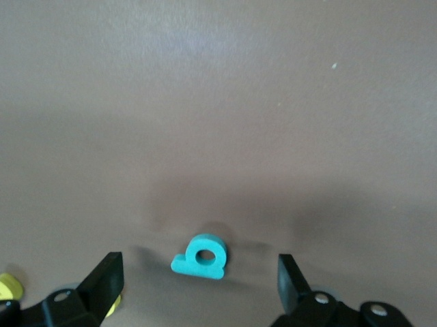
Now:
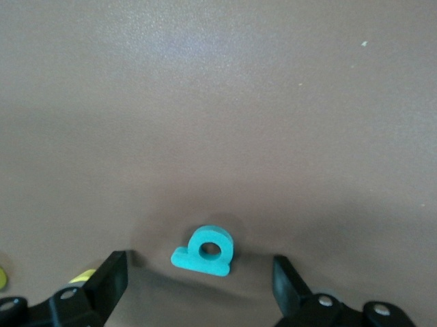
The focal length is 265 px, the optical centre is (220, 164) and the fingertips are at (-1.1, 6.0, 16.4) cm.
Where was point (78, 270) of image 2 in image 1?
[84, 275]
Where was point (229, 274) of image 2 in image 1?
[224, 276]
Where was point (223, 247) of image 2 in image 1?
[217, 254]
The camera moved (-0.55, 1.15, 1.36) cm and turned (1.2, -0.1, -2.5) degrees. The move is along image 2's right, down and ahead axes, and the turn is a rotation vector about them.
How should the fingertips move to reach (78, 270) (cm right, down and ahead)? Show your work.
Same point in image 1: (84, 275)
Lens distortion: small
Without the rotation = (84, 275) rotated by (-1.2, 0.1, 2.5) degrees = (79, 275)
Disparity in y = 275 - 270 = 5 px, too small to triangulate
Estimated depth ≈ 15.8 cm
Right of the camera ≈ -8.6 cm
Down from the camera ≈ 6.4 cm
From the fingertips = (right, down, depth) - fingertips = (-8.6, 6.4, 15.8) - (-1.1, 6.0, 16.4) = (-7.5, 0.4, -0.6) cm
Is that point where the fingertips would close? no
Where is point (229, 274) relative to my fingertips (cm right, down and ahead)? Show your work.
Same point in image 1: (224, 276)
Lens distortion: small
Without the rotation = (224, 276) rotated by (-1.2, 0.1, 2.5) degrees = (219, 283)
Disparity in x = 219 - 229 = -10 px
Pixels from centre = 219 - 220 = -1 px
Depth = (focal length × move right - pixels from centre × move ahead) / disparity = (265 × (-0.55) - (-1) × 1.36) / (-10) = (-145.75 - (-1.36)) / (-10) = -144.39 / (-10) = 14.4 cm
Right of the camera = (x - centre x) × depth / focal length = (229 - 220) × 14.4 / 265 = 0.5 cm
Down from the camera = (y - centre y) × depth / focal length = (274 - 164) × 14.4 / 265 = 6.0 cm
From the fingertips = (right, down, depth) - fingertips = (0.5, 6.0, 14.4) - (-1.1, 6.0, 16.4) = (1.6, 0.0, -2.0) cm
Is that point where the fingertips would close? yes
